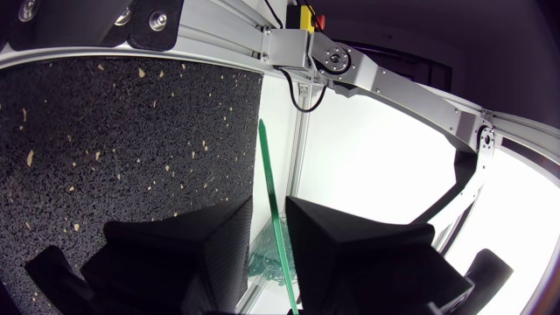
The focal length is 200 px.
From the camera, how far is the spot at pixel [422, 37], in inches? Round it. approx. 70in
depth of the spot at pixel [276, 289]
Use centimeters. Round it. approx. 46cm
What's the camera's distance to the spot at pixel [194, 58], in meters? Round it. approx. 0.17m
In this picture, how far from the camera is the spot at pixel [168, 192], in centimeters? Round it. approx. 18cm
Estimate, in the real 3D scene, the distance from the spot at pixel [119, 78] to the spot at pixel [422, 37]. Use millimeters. approx. 3036mm
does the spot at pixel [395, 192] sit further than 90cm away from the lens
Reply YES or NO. NO
